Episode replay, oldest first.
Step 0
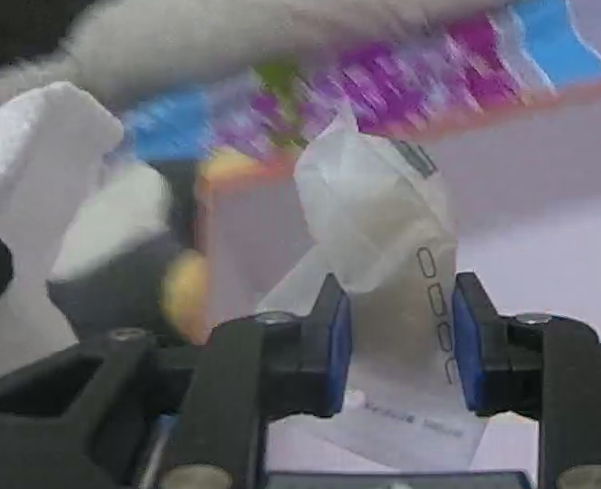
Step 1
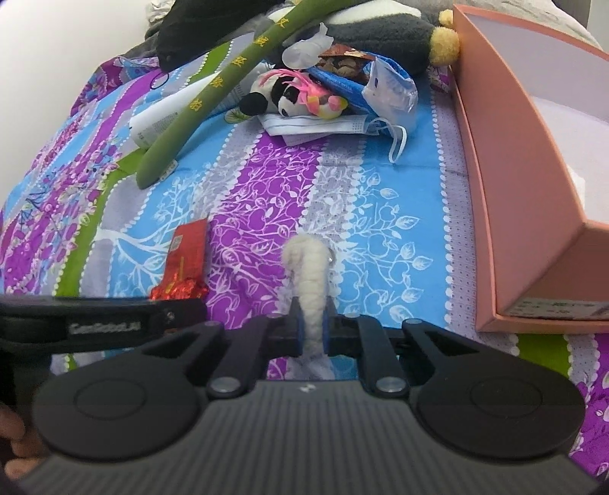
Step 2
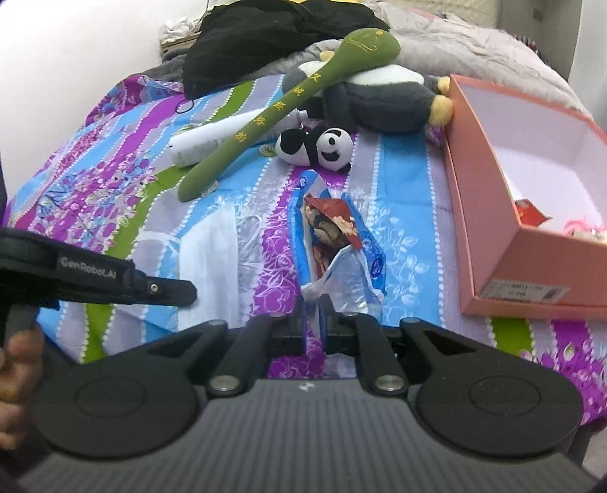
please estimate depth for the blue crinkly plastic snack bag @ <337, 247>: Estimated at 15.7 cm.
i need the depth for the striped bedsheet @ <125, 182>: Roughly 42.4 cm.
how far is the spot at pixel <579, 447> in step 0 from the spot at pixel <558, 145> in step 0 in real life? roughly 43.6 cm
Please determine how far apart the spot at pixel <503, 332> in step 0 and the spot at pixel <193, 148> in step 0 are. They're about 59.4 cm apart.
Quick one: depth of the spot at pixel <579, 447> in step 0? 6.4 cm, roughly.
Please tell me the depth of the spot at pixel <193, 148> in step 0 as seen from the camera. I'd say 66.9 cm.
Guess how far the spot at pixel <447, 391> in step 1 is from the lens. Somewhere near 5.0 cm.
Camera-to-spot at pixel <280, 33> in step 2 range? 55.1 cm from the camera.
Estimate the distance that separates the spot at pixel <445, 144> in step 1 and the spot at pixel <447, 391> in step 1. ~26.0 cm
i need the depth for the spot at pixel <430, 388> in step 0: 14.3 cm from the camera.
